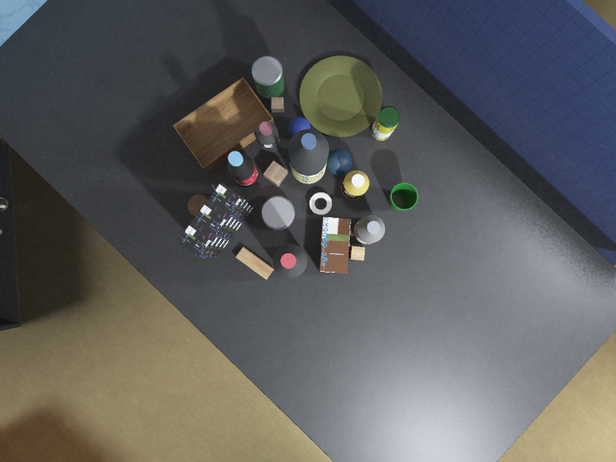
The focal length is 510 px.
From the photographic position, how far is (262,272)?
1.29 meters

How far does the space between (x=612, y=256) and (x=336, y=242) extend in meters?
0.92

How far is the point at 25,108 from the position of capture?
1334 millimetres

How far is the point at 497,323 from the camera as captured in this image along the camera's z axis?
4.283 feet

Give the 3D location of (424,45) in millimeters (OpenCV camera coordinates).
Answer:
(321, -512, 1413)

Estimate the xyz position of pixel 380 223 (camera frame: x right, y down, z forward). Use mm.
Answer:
(171, -17, 1202)

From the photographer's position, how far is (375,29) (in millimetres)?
1563

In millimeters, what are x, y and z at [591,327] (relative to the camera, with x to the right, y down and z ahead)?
(722, 246, 1306)

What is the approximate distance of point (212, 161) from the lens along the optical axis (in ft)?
4.15

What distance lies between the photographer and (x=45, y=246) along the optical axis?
203.0 centimetres

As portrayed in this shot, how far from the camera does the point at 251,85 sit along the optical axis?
4.400ft

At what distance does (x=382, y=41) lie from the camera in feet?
5.23

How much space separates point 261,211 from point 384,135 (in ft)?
1.18

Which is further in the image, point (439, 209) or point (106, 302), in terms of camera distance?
point (106, 302)

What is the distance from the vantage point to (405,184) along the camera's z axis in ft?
4.05

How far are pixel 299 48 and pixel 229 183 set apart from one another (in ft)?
1.31

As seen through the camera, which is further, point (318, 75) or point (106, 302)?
point (106, 302)

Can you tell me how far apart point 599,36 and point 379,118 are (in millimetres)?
462

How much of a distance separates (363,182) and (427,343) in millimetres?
445

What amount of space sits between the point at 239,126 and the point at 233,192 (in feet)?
0.97

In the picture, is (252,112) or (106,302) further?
(106,302)
